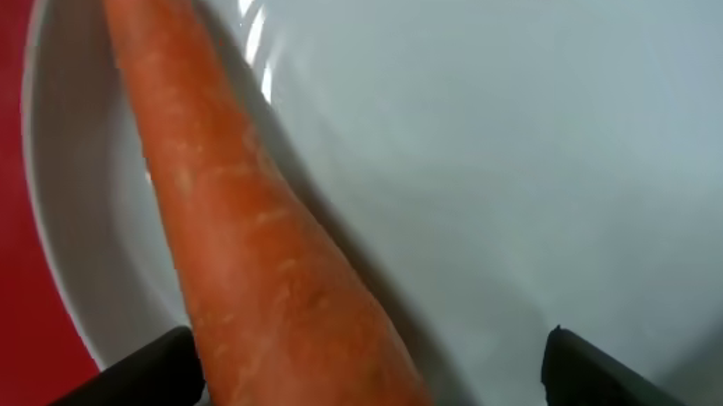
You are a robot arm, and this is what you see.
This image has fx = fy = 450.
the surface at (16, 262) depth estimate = 124 mm.
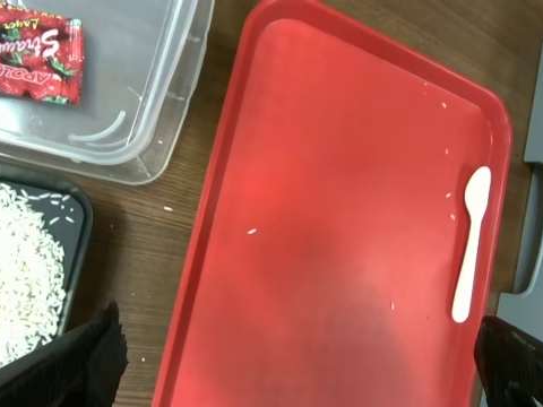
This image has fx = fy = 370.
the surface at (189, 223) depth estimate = 278 mm.
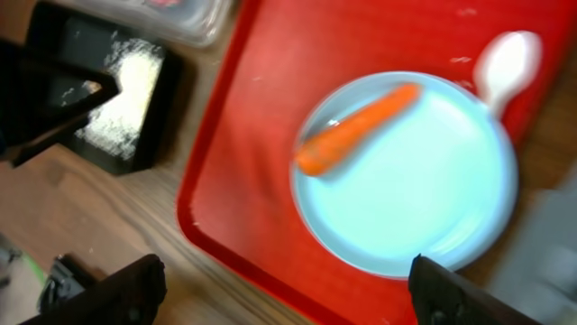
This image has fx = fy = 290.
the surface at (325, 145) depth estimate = 282 mm.
